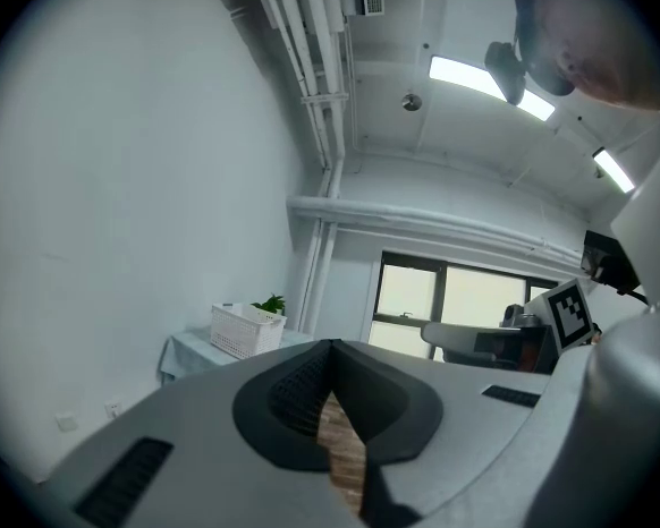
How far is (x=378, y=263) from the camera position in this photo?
210.9 cm

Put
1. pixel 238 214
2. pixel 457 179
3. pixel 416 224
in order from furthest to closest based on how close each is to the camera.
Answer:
pixel 457 179 → pixel 416 224 → pixel 238 214

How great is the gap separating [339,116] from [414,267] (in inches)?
81.59

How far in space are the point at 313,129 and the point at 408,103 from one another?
1004mm

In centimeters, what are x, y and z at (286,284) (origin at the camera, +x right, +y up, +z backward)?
(-56.7, -27.6, -219.2)

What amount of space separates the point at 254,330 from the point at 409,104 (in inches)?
85.53

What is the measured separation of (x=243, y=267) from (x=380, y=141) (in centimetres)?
254.7

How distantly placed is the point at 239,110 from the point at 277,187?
80.0cm

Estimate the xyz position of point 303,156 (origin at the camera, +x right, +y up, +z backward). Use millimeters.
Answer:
(-347, 1394, -1983)

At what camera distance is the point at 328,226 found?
2.121 m

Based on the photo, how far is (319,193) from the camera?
6.746 ft

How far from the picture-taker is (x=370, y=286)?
2.071 metres

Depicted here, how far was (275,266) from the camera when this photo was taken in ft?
6.052

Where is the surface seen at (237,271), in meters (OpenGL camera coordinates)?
(-0.735, -0.064, -1.271)

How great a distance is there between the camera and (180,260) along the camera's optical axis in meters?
0.774

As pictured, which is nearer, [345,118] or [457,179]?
[345,118]

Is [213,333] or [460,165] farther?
[460,165]

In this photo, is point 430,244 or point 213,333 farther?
point 430,244

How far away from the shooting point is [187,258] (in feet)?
2.679

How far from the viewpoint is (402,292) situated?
2.278m

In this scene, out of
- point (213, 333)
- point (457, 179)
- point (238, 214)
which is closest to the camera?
point (213, 333)

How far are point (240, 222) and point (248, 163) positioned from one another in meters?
0.467

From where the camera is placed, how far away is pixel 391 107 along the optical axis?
5.232 ft
